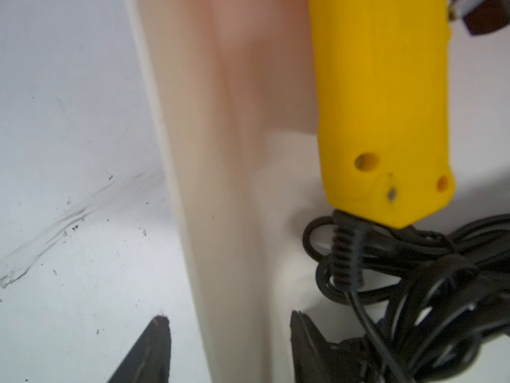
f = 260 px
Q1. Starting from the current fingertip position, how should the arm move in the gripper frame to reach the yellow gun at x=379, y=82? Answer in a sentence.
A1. It's 0.041m to the right, 0.078m up and 0.008m forward.

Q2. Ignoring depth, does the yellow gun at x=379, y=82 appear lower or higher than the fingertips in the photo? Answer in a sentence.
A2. The yellow gun at x=379, y=82 is higher in the photo.

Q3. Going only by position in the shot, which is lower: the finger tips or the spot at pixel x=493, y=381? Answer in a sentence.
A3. The spot at pixel x=493, y=381 is lower in the shot.

